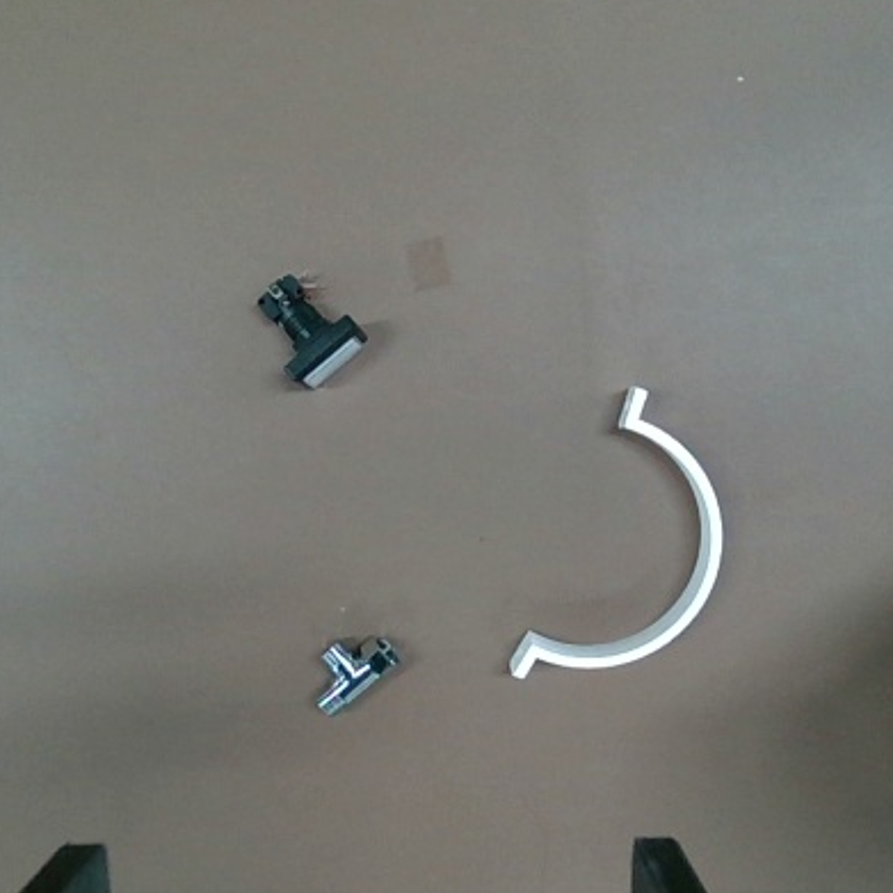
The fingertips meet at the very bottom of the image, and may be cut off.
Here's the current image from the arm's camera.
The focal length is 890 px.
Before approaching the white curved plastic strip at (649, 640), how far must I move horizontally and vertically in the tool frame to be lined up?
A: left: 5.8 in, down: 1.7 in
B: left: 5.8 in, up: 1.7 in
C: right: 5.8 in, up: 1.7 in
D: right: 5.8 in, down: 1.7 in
D
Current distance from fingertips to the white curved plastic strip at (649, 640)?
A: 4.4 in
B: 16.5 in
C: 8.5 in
B
